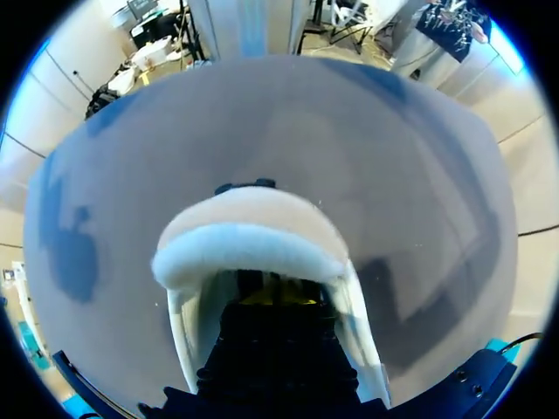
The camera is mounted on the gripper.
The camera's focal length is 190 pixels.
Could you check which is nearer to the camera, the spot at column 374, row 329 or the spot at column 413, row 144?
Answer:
the spot at column 374, row 329
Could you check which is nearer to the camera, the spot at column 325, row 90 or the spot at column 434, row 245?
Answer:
the spot at column 434, row 245
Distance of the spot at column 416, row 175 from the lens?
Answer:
approx. 16.9 cm
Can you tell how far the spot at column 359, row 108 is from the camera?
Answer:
approx. 18.1 cm
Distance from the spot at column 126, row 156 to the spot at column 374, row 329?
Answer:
approx. 33.3 cm
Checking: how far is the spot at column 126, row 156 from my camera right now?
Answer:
approx. 15.8 cm
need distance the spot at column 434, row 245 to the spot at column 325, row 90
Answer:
approx. 22.7 cm
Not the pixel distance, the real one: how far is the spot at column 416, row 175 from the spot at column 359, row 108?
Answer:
approx. 10.4 cm
